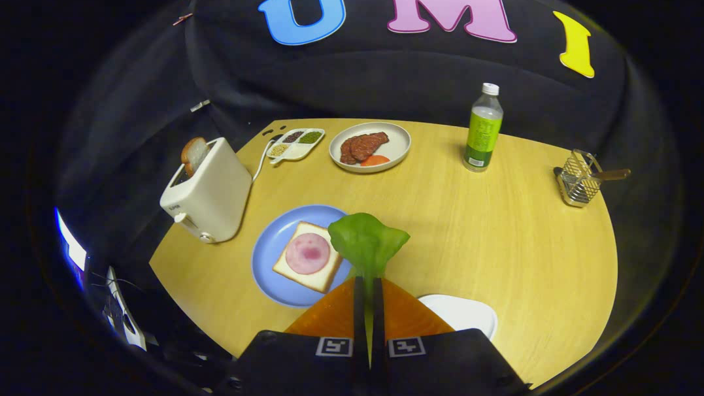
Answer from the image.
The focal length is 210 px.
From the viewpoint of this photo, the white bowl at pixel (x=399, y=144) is 511 millimeters away.
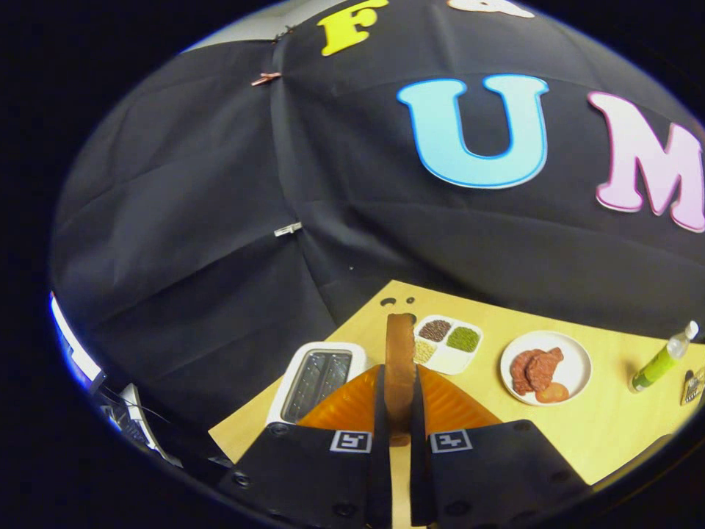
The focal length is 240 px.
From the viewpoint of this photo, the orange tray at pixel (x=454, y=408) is 81 millimeters away.
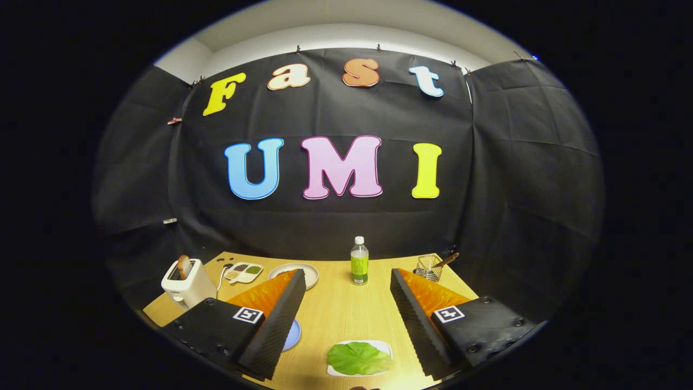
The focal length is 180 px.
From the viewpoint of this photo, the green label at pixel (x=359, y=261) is 558 millimeters away.
